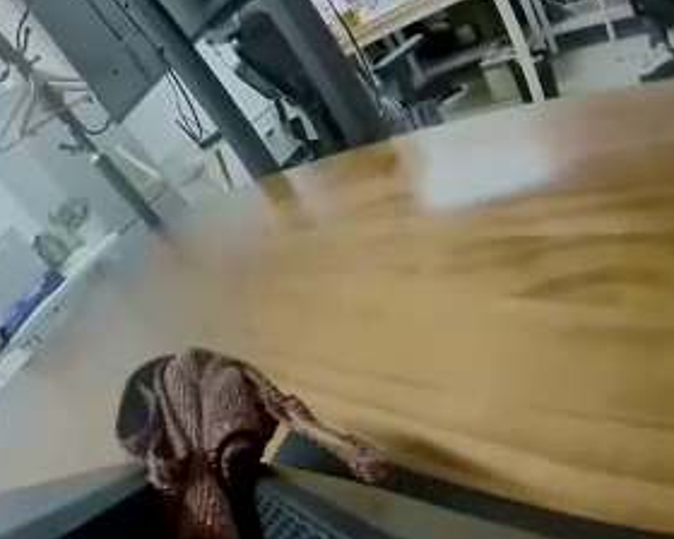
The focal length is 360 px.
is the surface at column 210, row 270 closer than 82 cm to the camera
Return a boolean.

True

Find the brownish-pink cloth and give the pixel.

column 191, row 460

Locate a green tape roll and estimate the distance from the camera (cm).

Green tape roll not visible

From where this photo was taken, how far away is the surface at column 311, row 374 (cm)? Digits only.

21.2

